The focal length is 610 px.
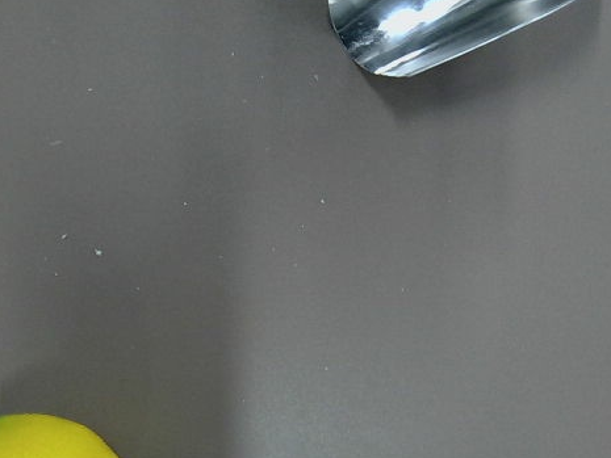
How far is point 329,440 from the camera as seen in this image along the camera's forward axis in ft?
1.032

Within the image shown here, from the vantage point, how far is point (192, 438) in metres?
0.316

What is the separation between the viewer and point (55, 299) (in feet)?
1.038

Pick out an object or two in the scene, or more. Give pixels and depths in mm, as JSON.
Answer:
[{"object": "metal scoop", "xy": [467, 0], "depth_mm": 287}]

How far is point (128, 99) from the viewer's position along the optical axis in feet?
1.029

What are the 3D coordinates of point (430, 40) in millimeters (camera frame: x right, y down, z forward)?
(59, -90, 291)

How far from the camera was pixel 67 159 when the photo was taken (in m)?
0.315

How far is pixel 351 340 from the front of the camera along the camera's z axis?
0.313 meters

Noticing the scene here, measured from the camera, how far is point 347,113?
0.311 metres

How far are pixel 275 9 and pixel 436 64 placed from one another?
8.7cm

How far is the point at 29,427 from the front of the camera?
282 mm

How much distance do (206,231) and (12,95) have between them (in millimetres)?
121

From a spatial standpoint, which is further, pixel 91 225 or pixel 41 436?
pixel 91 225

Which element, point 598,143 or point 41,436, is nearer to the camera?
point 41,436

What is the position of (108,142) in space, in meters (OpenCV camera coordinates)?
(-0.101, -0.044, 0.314)

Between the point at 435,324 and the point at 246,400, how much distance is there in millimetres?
106

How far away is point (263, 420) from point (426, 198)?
5.64 inches

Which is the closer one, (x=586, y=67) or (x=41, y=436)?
(x=41, y=436)
